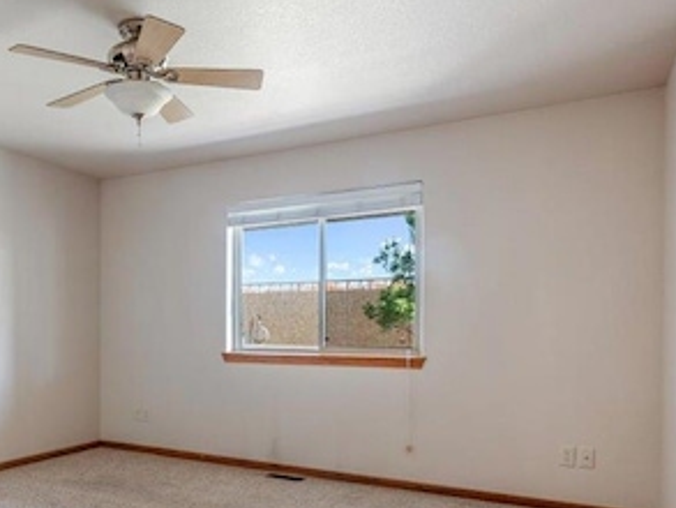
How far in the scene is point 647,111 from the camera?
384cm

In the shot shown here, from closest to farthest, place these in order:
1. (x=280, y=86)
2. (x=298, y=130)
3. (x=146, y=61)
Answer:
1. (x=146, y=61)
2. (x=280, y=86)
3. (x=298, y=130)

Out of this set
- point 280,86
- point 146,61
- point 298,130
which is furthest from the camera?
point 298,130

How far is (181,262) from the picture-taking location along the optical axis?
16.0 feet

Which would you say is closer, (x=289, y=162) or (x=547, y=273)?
(x=547, y=273)

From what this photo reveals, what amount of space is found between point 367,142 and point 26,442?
346 centimetres

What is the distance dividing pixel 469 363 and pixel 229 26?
250 centimetres

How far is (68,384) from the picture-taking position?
4.70m

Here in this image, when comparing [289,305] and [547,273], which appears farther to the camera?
[289,305]

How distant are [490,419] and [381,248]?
4.43ft

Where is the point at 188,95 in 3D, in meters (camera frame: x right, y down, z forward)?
(-0.88, -0.89, 3.45)

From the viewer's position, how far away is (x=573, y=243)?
3.91 meters

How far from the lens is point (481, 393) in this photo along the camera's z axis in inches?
156

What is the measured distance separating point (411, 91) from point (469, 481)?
2.41 m

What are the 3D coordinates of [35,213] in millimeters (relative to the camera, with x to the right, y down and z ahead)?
(-2452, -332, 4540)

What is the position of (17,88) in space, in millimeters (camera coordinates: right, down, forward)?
(-1798, -919, 3199)

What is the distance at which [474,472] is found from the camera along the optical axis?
12.8 ft

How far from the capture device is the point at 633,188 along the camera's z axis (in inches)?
151

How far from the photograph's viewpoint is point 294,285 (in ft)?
15.3

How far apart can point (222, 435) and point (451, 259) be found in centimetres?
219

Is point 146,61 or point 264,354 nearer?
point 146,61

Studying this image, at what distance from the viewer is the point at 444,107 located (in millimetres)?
3934

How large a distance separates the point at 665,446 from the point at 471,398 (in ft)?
3.34
